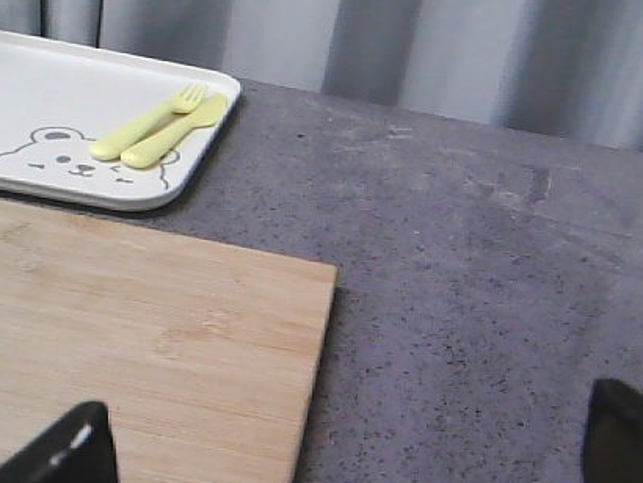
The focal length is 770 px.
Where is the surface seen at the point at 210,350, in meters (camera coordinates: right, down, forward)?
(-0.051, 0.051, 0.362)

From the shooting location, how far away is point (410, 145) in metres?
0.67

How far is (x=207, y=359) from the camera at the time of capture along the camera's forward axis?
13.96 inches

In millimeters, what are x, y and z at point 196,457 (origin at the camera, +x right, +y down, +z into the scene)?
(-48, 84, 302)

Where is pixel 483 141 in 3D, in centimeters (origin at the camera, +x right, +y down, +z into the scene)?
(14.9, -9.2, 70.6)

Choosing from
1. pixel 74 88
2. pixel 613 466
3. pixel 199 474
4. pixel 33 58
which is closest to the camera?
pixel 613 466

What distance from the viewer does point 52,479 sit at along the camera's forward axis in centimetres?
9.3

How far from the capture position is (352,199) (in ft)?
1.84

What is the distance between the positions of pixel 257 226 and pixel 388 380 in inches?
6.38

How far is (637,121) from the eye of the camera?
743mm

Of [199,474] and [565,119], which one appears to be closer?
[199,474]

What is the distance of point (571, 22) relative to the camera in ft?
2.35

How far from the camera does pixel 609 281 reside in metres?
0.51

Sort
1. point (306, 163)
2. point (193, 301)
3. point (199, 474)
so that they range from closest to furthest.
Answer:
point (199, 474) → point (193, 301) → point (306, 163)

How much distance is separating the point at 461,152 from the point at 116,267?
0.36 m

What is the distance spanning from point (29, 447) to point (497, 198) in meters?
0.53

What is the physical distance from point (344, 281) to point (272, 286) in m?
0.06

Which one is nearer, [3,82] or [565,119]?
[3,82]

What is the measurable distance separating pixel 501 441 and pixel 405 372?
2.33 inches

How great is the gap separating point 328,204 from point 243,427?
0.830 ft

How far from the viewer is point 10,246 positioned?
0.41 meters

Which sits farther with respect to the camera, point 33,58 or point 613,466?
point 33,58

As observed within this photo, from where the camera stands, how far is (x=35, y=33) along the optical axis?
0.77 meters
